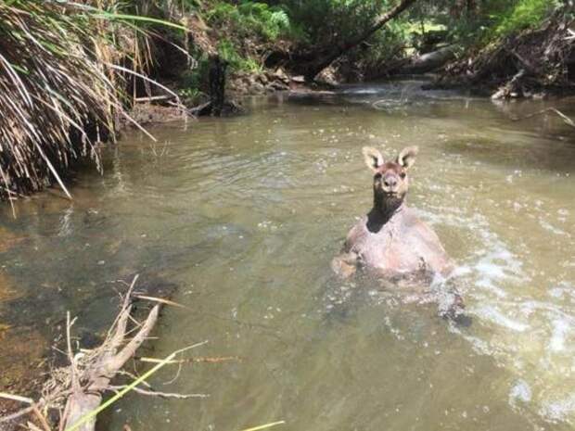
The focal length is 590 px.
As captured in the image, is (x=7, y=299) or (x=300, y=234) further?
(x=300, y=234)

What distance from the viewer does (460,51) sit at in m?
18.2

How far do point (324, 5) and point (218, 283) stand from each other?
50.8 ft

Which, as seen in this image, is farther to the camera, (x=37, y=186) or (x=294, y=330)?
(x=37, y=186)

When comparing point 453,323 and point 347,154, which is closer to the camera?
point 453,323

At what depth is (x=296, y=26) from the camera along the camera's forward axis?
1781 centimetres

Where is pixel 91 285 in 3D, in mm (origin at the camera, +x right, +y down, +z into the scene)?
(-1492, 529, 4473)

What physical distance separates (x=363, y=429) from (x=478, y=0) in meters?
20.7

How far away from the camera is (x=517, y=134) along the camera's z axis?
9.99 metres

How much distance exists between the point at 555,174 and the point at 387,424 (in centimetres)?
556

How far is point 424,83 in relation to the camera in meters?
17.9

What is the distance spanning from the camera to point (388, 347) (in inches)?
144

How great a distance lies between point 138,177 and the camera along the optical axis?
297 inches

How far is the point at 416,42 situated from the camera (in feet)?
76.3

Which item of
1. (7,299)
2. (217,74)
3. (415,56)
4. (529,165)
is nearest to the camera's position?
(7,299)

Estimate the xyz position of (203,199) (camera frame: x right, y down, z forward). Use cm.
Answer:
(-96, -18, 670)

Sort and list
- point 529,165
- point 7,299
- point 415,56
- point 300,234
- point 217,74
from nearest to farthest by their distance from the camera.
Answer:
point 7,299 → point 300,234 → point 529,165 → point 217,74 → point 415,56

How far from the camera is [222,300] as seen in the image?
4277mm

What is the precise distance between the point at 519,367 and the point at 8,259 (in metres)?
3.99

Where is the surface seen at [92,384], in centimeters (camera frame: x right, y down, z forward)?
(-89, 77, 269)

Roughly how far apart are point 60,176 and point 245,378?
4823mm

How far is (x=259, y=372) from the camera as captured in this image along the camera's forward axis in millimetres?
3385

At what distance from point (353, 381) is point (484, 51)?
15.1 metres
